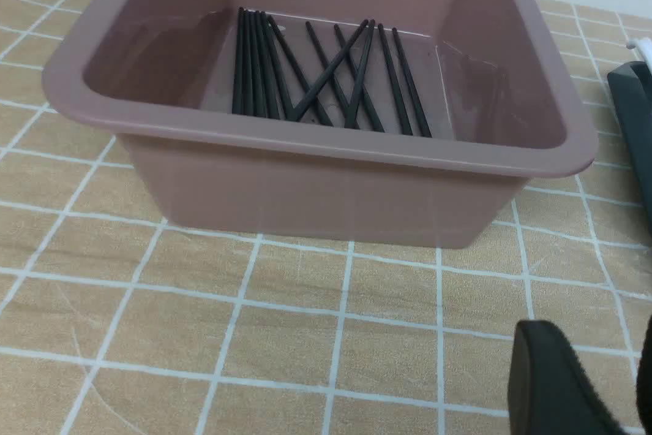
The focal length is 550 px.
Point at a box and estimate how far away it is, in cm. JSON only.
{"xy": [334, 185], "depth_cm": 24.9}
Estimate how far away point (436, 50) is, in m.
0.465
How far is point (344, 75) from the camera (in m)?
0.413
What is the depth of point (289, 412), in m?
0.229
